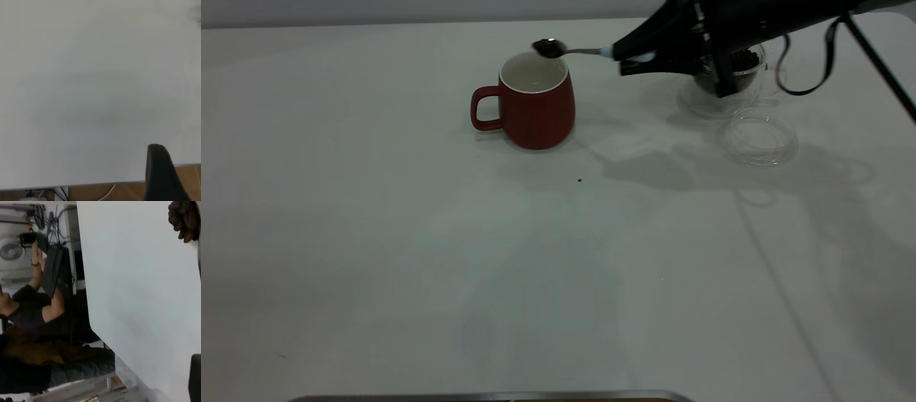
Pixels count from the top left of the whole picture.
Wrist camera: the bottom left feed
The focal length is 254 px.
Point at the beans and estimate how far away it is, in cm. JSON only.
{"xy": [184, 217], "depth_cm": 22.7}
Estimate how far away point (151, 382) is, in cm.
52.6
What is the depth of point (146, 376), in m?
0.544
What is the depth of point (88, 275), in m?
0.775
